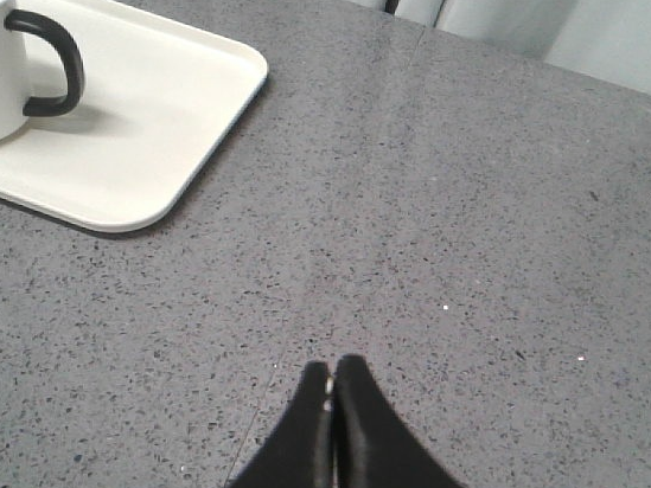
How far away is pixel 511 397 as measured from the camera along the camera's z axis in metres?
0.305

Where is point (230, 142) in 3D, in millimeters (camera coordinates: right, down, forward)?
(-66, -70, 405)

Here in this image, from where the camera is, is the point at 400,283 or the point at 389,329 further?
the point at 400,283

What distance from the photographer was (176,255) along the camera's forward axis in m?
0.330

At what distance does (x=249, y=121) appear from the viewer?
42.5 cm

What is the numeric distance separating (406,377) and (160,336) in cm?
12.7

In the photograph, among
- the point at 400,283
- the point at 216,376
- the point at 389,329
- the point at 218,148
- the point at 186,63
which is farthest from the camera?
the point at 186,63

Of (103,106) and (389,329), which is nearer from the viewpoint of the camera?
(389,329)

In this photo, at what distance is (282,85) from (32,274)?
24.3cm

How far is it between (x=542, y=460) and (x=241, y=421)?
0.147 metres

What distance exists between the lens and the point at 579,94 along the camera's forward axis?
0.541 m

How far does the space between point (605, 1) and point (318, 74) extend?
0.954 feet

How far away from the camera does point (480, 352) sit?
1.055 ft

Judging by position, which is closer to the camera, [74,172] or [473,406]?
[473,406]

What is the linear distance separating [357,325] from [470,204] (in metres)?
0.140

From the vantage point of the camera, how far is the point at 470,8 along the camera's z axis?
0.564 metres

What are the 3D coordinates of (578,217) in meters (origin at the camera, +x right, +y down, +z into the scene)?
(0.180, -0.019, 0.418)

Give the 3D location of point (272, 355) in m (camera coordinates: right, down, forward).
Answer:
(-0.027, 0.057, 0.297)

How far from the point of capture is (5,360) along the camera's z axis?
0.272 metres

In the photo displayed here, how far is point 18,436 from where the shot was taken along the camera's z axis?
250mm

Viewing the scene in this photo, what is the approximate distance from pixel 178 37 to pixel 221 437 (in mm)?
338

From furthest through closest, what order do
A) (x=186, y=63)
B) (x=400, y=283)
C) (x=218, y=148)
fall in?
(x=186, y=63) > (x=218, y=148) > (x=400, y=283)

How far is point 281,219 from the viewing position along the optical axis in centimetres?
36.3
